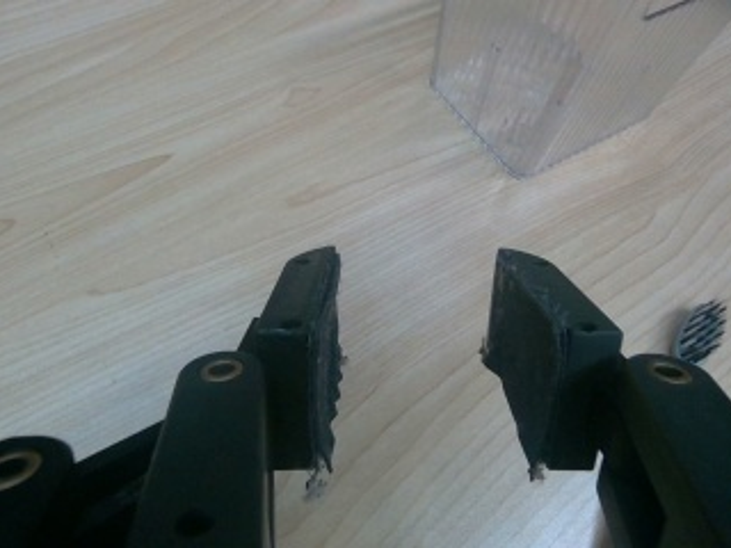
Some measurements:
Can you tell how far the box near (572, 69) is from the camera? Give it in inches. 7.2 in.
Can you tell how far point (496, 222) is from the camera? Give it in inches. 9.0 in.
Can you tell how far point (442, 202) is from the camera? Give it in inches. 9.1 in.
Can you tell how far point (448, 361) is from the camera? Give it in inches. 7.7 in.
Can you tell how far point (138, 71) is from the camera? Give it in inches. 10.1 in.
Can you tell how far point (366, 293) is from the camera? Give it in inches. 8.2 in.
